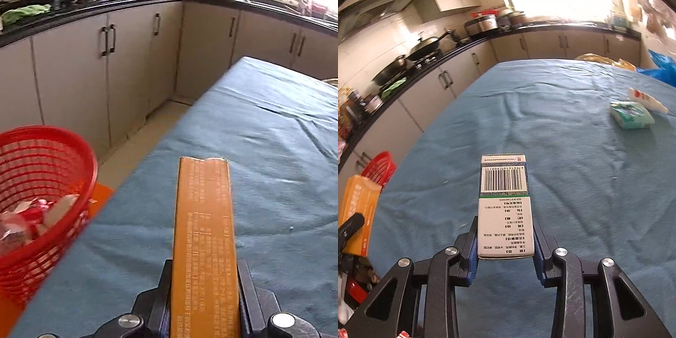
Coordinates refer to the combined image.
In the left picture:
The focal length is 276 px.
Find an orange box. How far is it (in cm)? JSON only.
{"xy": [203, 270], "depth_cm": 9.6}
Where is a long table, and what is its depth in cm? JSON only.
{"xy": [298, 176], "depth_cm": 30.1}
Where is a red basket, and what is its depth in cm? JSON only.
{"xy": [6, 202], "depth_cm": 30.9}
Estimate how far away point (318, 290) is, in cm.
20.1
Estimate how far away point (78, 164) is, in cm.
28.2
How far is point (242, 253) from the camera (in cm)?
21.6
